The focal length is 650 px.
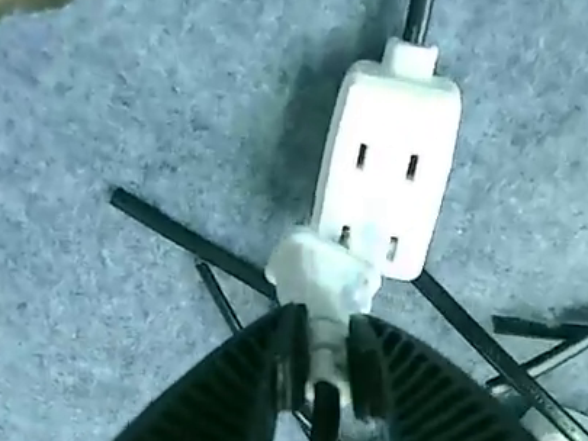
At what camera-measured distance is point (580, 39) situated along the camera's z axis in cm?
15.2

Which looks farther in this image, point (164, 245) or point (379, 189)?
point (164, 245)

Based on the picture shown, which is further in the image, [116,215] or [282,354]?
[116,215]

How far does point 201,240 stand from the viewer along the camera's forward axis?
18.7cm

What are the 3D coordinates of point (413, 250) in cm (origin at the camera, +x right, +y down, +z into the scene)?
(2.9, 0.7, 15.6)

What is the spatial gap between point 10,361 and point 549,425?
16.4 centimetres

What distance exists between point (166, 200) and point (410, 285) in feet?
0.238

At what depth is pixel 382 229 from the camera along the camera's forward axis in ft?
0.507

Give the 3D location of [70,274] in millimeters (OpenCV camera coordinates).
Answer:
(-63, 15, 198)

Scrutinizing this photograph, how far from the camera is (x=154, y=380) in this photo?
0.213 meters

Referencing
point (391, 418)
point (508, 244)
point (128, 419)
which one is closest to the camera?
point (391, 418)

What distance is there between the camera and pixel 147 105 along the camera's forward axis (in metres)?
0.172

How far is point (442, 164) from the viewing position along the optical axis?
0.148 meters

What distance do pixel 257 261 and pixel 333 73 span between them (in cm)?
5.9

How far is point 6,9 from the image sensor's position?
165 mm

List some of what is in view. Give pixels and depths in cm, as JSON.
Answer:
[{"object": "white plug", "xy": [317, 283], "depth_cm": 13.7}]

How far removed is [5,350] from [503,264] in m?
0.151

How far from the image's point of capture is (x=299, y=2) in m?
0.156
